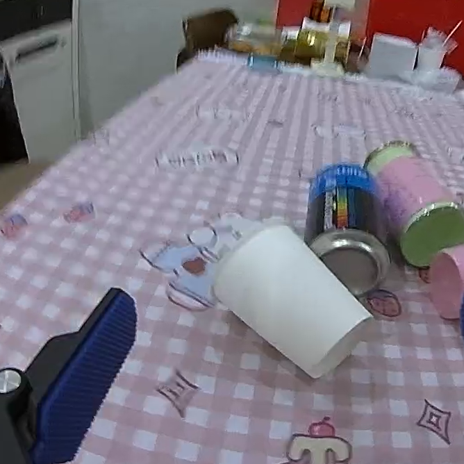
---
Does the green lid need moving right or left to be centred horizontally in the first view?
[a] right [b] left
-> [b]
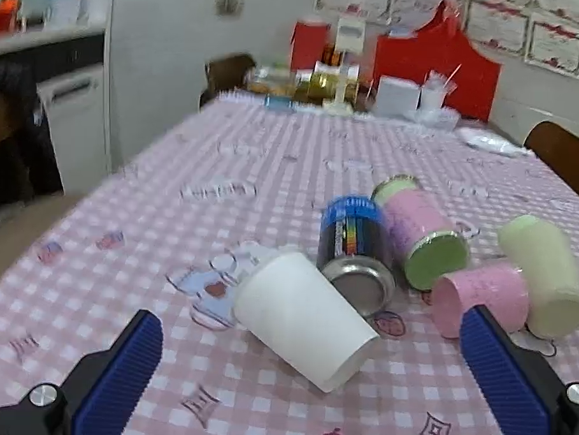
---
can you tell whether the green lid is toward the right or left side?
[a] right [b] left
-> [a]
